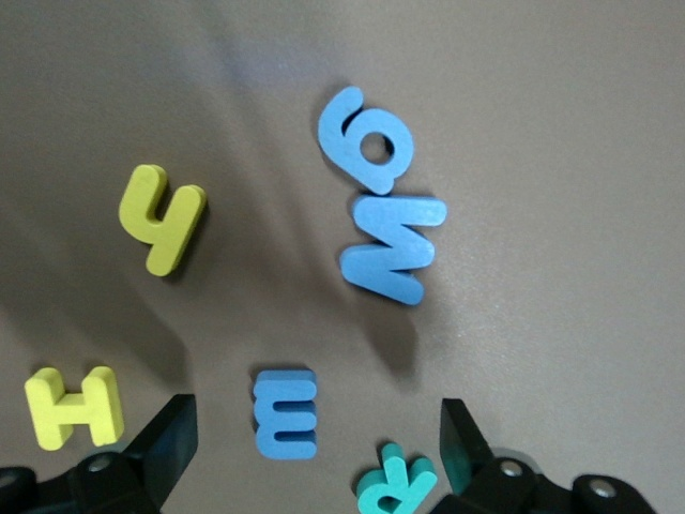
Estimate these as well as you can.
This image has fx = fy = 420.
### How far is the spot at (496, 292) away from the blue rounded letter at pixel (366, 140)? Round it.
7 cm

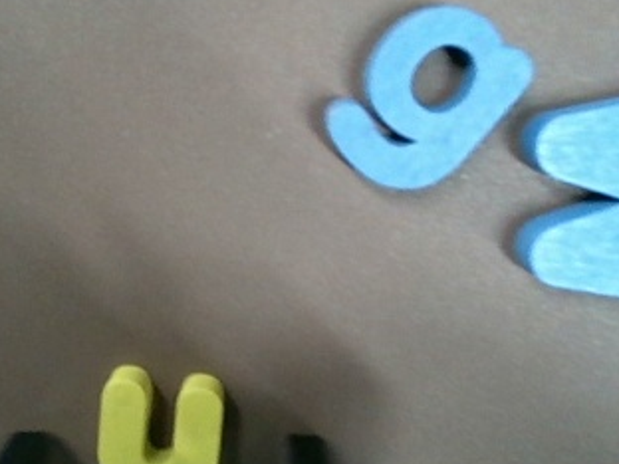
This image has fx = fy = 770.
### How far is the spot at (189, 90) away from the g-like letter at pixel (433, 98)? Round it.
4 cm

